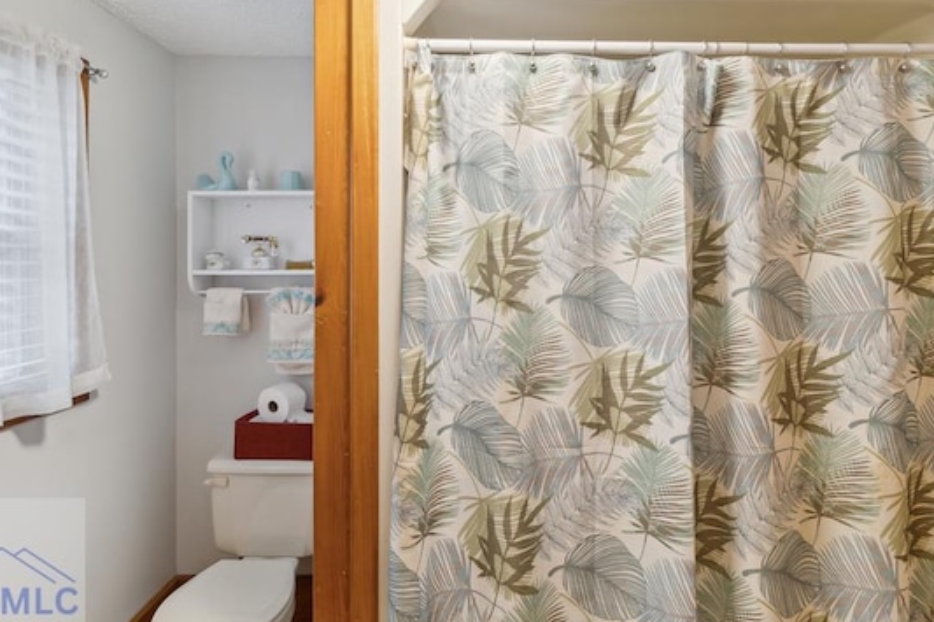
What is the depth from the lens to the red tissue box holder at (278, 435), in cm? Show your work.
Edge pixels: (234, 435), (313, 436)
True size across the line of sight ~ 30.8 cm
Size in the image = sqrt((313 - 234)**2 + (436 - 435)**2) = 79 px
Focal length ~ 600 px
Distance from the camera = focal length * true size / size in the image = 600 * 30.8 / 79 = 233.9 cm
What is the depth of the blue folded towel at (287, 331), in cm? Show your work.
Edge pixels: (290, 287), (290, 375)
True size across the line of sight ~ 34.5 cm
Size in the image = 375 - 287 = 88 px
Distance from the camera = focal length * true size / size in the image = 600 * 34.5 / 88 = 235.2 cm
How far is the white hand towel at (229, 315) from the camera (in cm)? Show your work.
Edge pixels: (226, 287), (226, 336)
True size across the line of sight ~ 19.7 cm
Size in the image = 336 - 287 = 49 px
Distance from the camera = focal length * true size / size in the image = 600 * 19.7 / 49 = 241.2 cm
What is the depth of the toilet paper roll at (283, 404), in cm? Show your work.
Edge pixels: (257, 402), (306, 402)
True size across the line of sight ~ 19.8 cm
Size in the image = 306 - 257 = 49 px
Distance from the camera = focal length * true size / size in the image = 600 * 19.8 / 49 = 242.4 cm
